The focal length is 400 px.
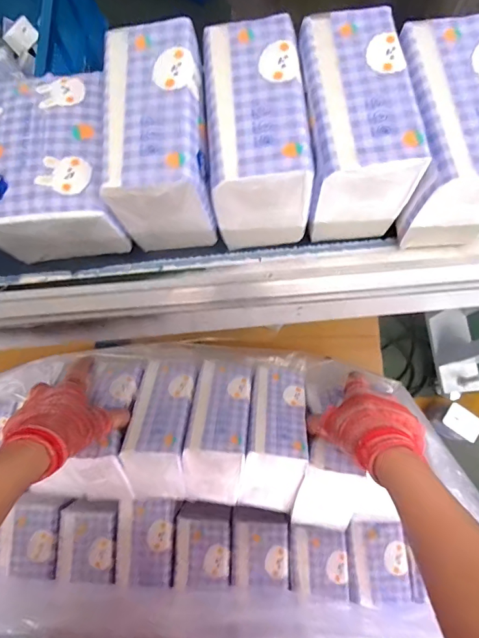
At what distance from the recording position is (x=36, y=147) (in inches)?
10.42

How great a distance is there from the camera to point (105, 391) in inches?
16.67

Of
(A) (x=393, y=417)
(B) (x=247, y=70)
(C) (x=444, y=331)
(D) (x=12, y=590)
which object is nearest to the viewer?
(B) (x=247, y=70)

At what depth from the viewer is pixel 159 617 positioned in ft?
1.29

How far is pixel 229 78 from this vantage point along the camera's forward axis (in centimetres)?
25.2

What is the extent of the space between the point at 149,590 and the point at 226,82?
0.46m

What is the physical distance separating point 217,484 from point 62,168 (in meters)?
0.31

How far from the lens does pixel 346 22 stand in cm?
26.0

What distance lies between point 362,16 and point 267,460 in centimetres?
34.9

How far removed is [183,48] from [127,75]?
39 mm

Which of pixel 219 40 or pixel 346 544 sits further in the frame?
pixel 346 544

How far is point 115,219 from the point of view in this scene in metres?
0.28

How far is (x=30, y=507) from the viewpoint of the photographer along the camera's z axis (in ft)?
1.44

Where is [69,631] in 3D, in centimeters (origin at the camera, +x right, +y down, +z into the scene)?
(-16.2, 29.7, 38.4)

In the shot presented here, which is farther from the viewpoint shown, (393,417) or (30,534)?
(30,534)

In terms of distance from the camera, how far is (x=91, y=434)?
36.5cm

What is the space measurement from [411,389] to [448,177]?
40.23 inches

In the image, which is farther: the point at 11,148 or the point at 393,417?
the point at 393,417

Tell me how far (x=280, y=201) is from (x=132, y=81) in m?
0.12

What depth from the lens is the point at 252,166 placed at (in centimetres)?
23.3

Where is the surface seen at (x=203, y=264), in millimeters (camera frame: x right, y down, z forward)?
(-28, -43, 319)

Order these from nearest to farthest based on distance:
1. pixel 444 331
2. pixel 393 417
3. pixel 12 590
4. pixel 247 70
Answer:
pixel 247 70, pixel 393 417, pixel 12 590, pixel 444 331

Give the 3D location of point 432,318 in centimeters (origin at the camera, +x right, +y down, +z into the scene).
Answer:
(51.1, -0.3, 107.0)
